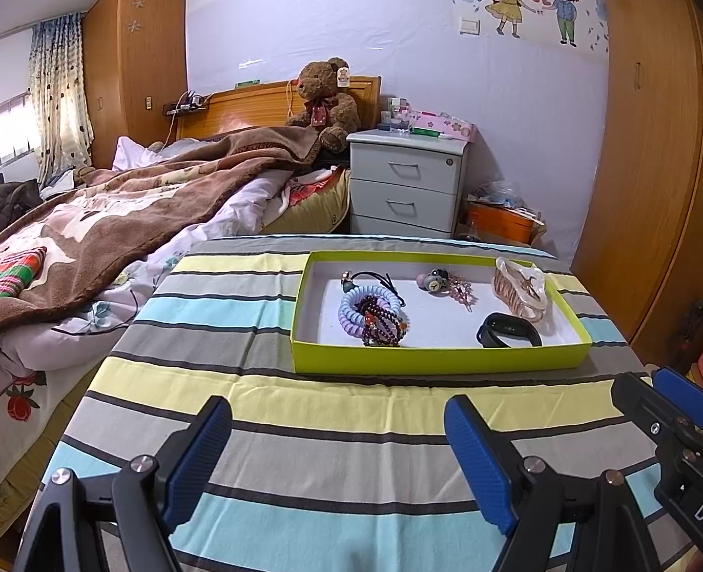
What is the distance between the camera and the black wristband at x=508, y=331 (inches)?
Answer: roughly 11.0 in
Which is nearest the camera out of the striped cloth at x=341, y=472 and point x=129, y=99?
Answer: the striped cloth at x=341, y=472
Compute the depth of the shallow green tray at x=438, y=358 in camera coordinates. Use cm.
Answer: roughly 23.0 cm
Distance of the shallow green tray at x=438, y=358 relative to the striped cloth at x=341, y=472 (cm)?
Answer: roughly 11.1 cm
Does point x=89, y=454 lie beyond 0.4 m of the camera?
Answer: no
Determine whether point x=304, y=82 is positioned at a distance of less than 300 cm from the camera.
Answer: yes
